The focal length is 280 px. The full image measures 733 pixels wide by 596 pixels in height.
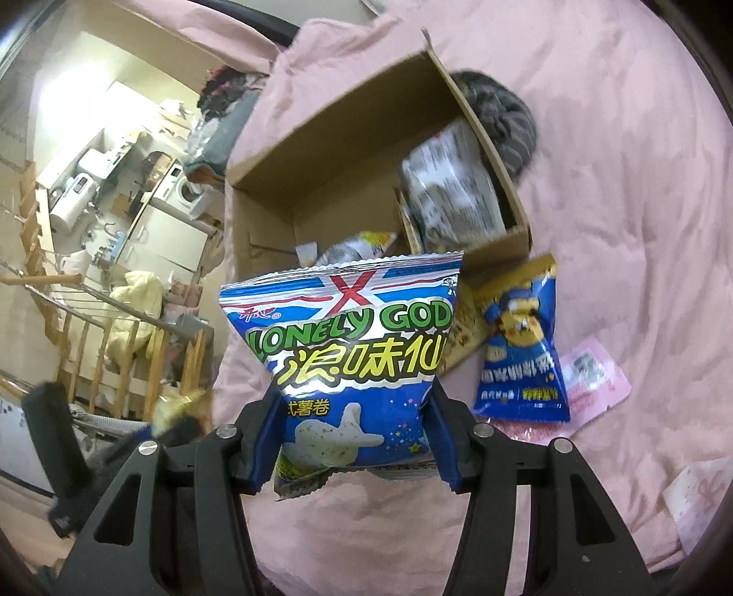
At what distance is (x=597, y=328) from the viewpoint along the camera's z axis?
14.6 centimetres

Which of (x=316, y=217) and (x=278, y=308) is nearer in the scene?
(x=278, y=308)

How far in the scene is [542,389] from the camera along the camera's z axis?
0.141m

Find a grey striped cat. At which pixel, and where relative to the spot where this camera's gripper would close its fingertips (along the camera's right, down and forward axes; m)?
(504, 119), offset (0.154, -0.230, 0.088)

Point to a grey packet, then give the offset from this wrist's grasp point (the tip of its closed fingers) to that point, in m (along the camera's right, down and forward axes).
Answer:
(449, 184), offset (0.069, -0.127, 0.060)

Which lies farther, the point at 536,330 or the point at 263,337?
the point at 536,330

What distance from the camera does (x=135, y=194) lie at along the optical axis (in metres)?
2.176

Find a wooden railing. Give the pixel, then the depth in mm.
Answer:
(124, 370), 1400 mm

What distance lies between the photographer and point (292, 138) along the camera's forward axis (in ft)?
0.835

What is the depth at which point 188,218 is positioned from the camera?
2318mm

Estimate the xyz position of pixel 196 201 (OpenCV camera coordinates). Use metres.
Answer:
(-0.592, -0.385, 0.884)

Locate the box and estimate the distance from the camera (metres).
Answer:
(266, 229), 0.343 metres

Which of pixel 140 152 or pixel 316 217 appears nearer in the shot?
pixel 316 217

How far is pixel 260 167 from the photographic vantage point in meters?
0.288

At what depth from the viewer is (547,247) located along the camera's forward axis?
193mm

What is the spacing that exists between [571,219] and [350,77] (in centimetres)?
71.8

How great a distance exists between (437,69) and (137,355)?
233.5 cm

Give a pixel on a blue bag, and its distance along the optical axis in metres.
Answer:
[522,349], 0.156 metres

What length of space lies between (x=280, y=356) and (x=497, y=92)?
339 mm

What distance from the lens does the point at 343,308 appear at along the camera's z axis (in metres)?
0.110

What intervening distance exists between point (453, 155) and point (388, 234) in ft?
0.363

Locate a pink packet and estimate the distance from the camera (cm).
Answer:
[591, 381], 13.0 cm

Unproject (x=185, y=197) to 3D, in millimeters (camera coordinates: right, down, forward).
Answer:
(-1689, -1076, 2305)
